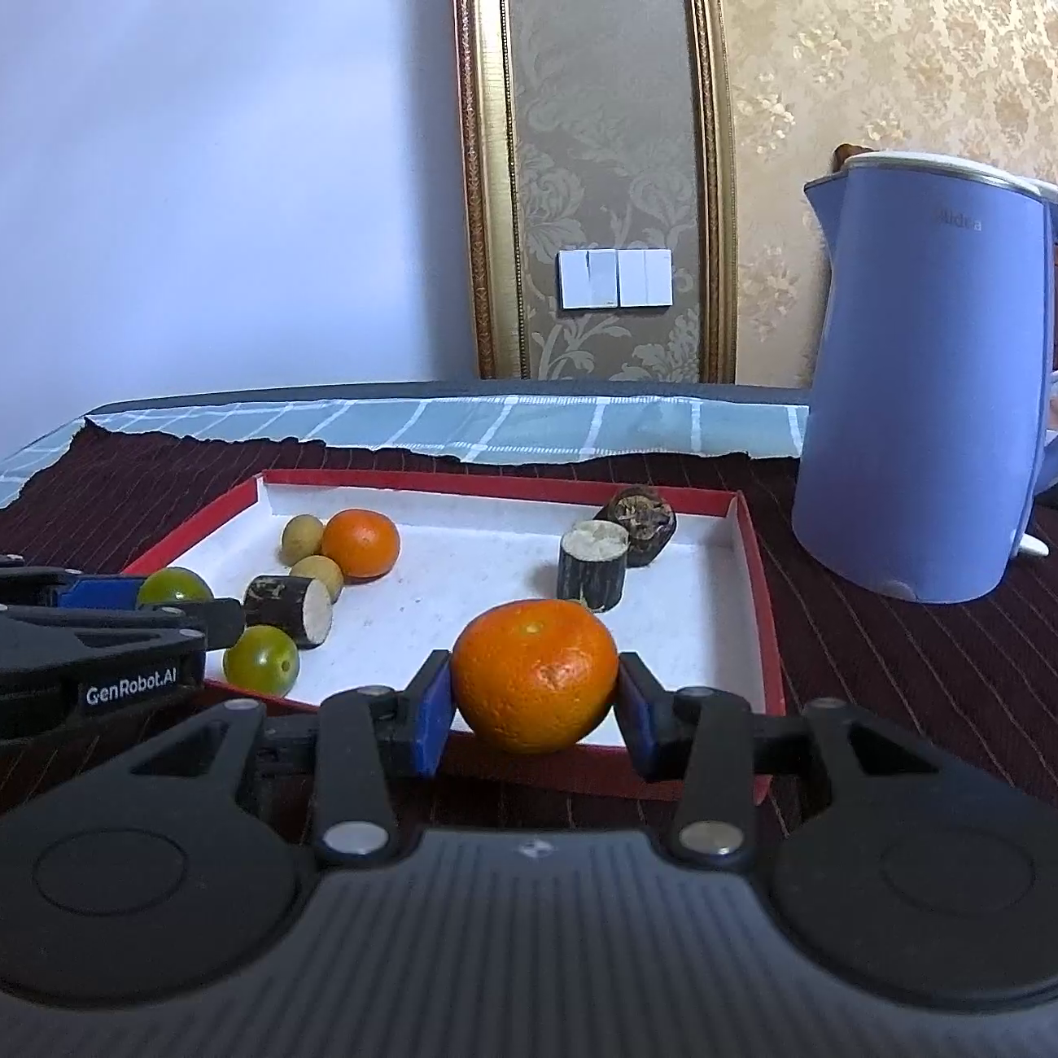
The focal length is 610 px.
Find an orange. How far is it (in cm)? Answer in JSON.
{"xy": [535, 674], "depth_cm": 12.4}
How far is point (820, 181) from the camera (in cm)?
26.9
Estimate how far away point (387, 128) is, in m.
0.806
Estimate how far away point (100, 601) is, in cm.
18.1
